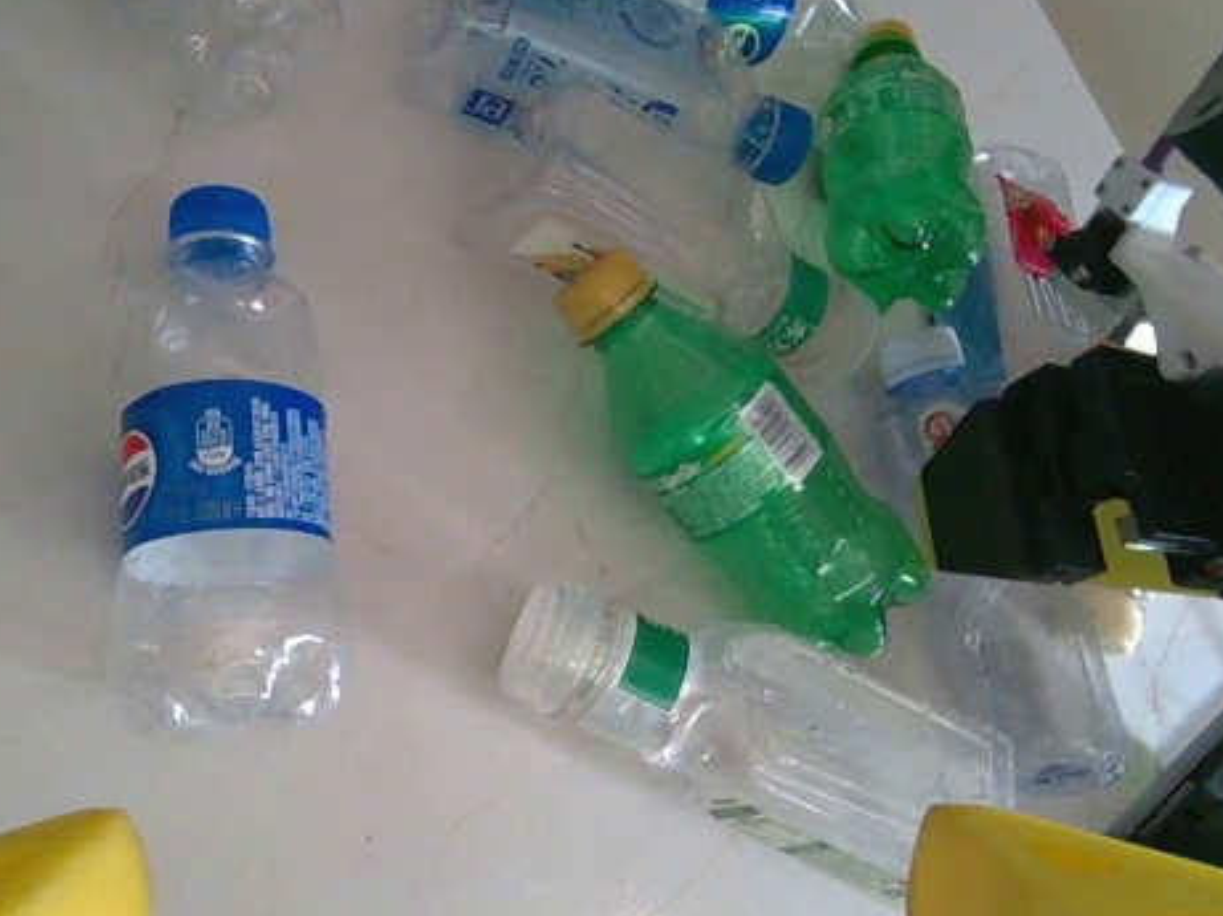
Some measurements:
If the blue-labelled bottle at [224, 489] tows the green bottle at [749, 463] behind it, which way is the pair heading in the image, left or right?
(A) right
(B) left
B
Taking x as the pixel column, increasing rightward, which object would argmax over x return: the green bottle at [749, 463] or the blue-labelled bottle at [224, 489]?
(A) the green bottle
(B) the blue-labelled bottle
A
